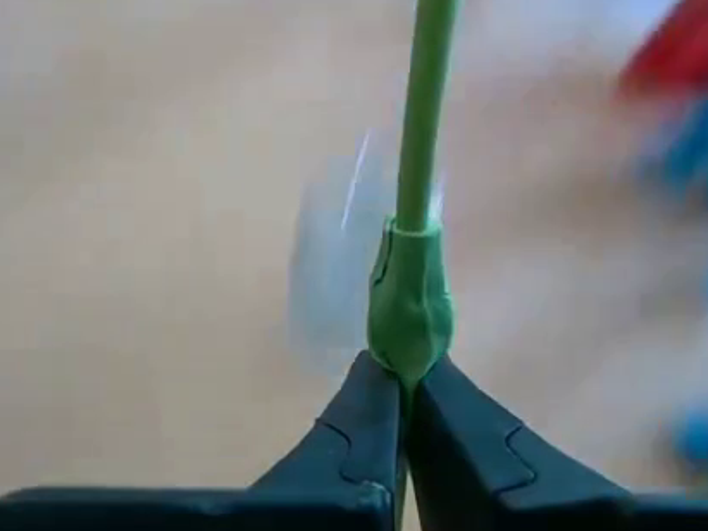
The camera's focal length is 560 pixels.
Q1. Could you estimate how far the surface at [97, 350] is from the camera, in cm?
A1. 27 centimeters

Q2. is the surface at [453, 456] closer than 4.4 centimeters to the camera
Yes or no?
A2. no

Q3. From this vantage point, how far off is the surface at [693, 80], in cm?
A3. 40 centimeters

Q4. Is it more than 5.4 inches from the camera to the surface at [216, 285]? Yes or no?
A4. yes

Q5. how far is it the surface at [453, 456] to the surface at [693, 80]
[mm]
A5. 435 millimeters

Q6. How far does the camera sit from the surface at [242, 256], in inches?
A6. 12 inches

